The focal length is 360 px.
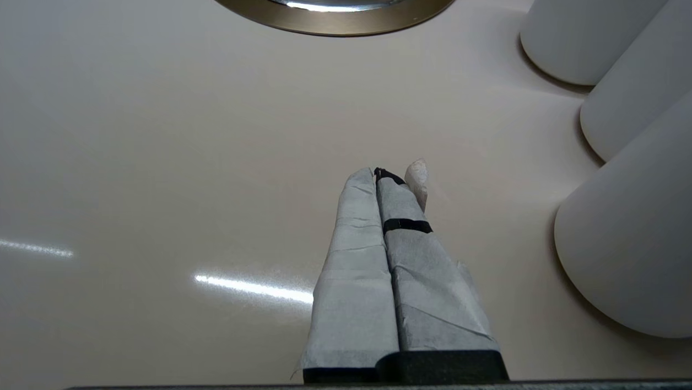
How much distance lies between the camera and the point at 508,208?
0.240m

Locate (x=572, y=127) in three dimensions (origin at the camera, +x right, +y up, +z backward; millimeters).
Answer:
(183, 54, -283)

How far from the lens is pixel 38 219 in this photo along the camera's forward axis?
0.696 ft

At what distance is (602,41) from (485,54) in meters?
0.088

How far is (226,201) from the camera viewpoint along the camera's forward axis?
22.7 cm

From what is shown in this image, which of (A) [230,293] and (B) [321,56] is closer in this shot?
(A) [230,293]

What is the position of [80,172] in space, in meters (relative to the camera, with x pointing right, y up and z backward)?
(-0.174, 0.015, -0.231)

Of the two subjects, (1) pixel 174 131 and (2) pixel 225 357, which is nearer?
(2) pixel 225 357

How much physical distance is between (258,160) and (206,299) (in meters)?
0.097

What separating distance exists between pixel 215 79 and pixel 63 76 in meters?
0.115

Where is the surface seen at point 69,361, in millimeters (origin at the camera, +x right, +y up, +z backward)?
(-137, -82, -175)

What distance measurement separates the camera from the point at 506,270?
21.7cm

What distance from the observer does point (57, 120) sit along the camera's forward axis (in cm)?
25.2

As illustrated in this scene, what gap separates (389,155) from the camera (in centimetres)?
25.5

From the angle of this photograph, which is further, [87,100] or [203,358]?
[87,100]

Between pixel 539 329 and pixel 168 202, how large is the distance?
0.234 metres

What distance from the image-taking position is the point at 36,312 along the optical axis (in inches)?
7.30

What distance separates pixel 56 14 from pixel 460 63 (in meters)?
0.359

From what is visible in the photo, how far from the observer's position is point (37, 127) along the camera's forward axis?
0.248 m

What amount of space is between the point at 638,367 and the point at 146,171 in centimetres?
31.8

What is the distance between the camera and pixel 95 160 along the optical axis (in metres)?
0.237
